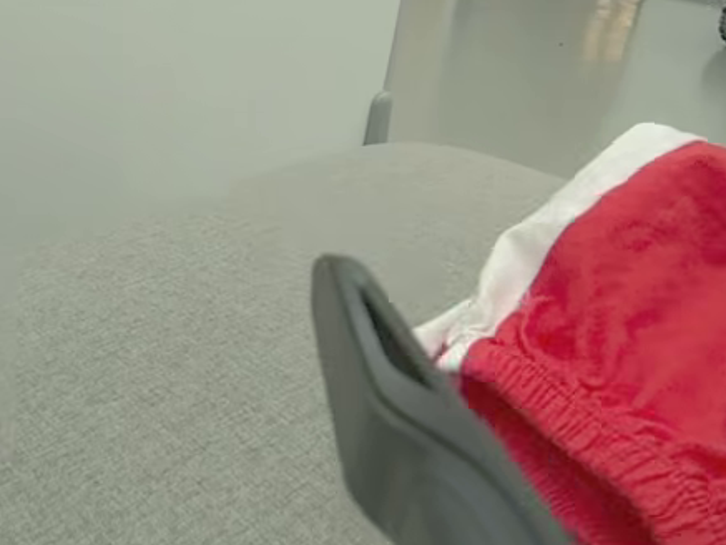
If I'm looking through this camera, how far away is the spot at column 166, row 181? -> 93.2 cm.
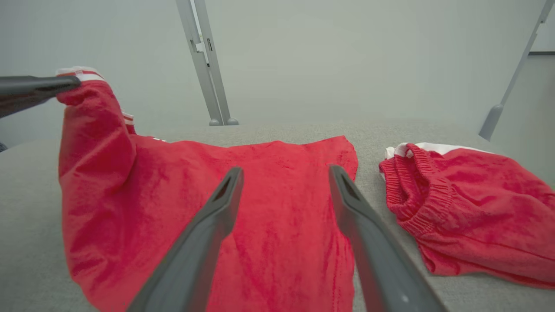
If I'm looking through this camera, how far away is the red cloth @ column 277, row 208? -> 23.5 cm.
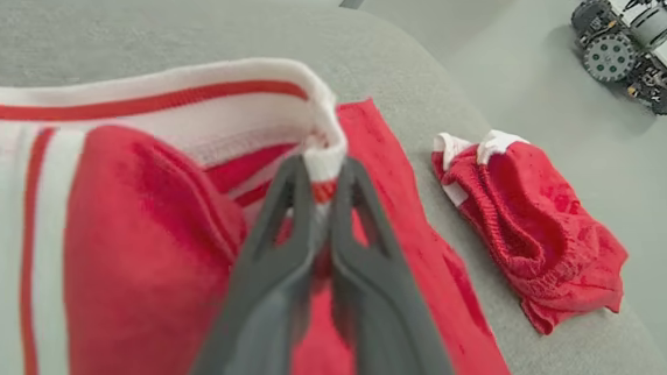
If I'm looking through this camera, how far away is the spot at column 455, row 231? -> 40.3 cm.
